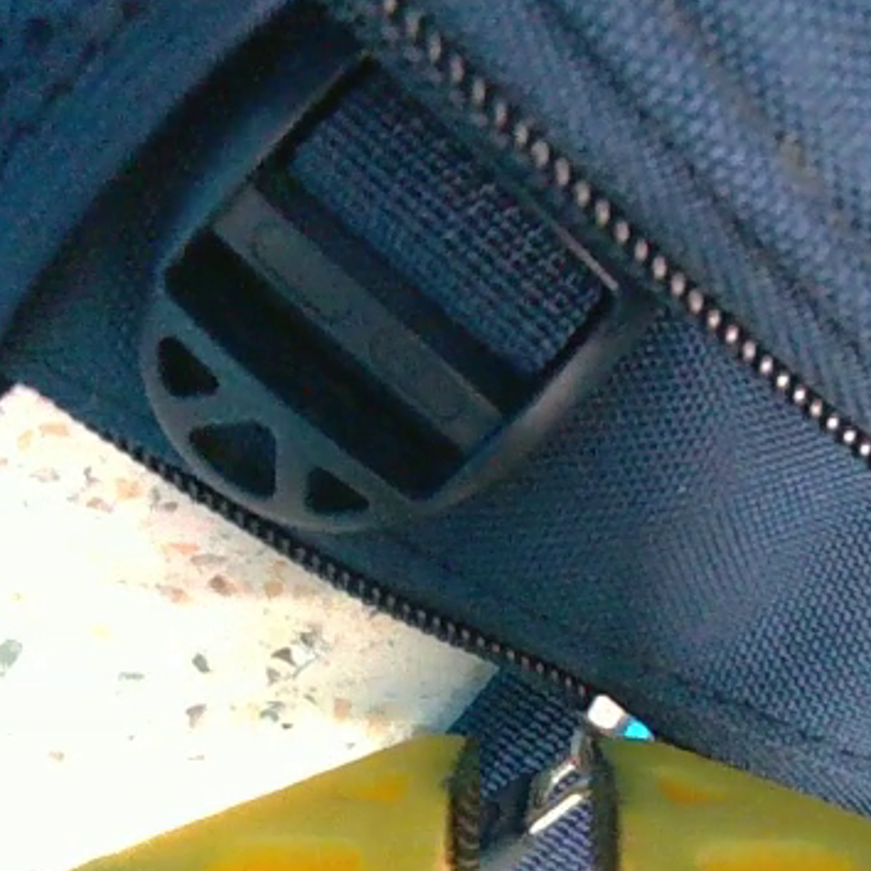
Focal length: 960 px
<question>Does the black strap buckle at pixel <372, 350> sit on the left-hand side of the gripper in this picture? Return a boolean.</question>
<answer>true</answer>
